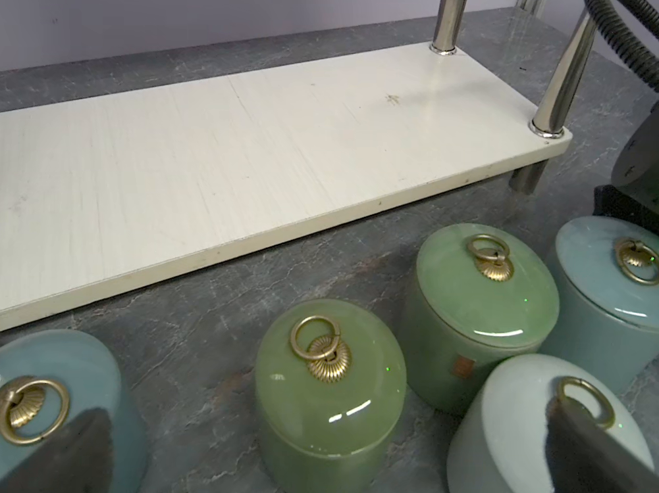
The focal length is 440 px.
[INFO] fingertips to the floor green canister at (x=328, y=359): 11cm
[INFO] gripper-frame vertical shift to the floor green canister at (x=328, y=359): 7cm down
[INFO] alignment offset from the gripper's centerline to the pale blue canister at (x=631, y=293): 18cm right, then 8cm down
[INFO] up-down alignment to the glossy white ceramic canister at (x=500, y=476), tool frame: 11cm down
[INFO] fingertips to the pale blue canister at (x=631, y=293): 24cm
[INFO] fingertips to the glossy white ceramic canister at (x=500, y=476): 15cm
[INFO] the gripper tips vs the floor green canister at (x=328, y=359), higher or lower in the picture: lower
